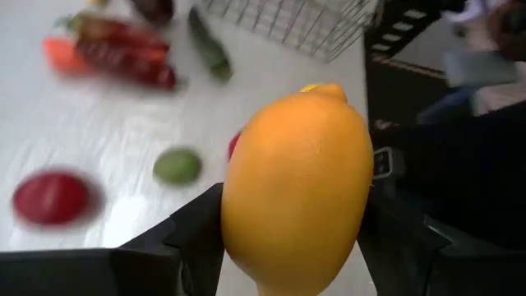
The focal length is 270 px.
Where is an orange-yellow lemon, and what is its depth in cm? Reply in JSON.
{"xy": [293, 185], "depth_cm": 7.9}
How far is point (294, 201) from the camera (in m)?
0.08
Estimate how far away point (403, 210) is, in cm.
7.8
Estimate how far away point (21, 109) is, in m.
0.34
